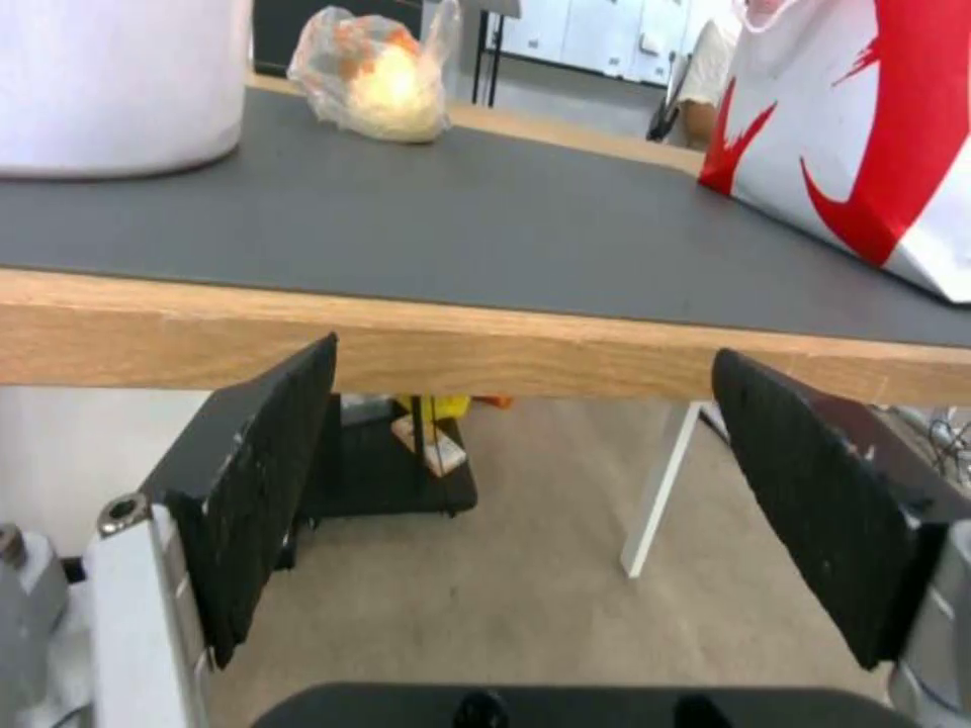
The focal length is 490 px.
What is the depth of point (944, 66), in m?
0.312
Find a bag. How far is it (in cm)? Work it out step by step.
Location: (365, 74)
Endpoints: (292, 58), (441, 72)
Apparent size = √((441 − 292)² + (72 − 58)²) = 150 px
Physical size ≈ 11.6 cm
Depth = focal length × physical size / apparent size = 490 × 11.6 / 150 = 37.9 cm
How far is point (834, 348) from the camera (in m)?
0.248
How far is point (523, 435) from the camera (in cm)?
158.4
